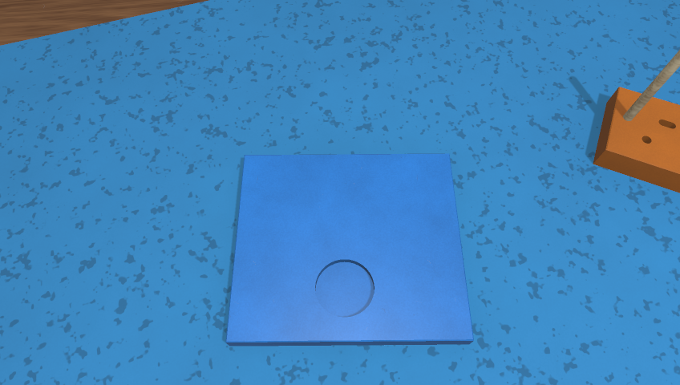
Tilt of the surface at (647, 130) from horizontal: 0 degrees
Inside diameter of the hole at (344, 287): 3 centimeters
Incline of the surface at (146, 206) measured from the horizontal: 0 degrees
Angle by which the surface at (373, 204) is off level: 0 degrees
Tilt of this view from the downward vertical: 28 degrees
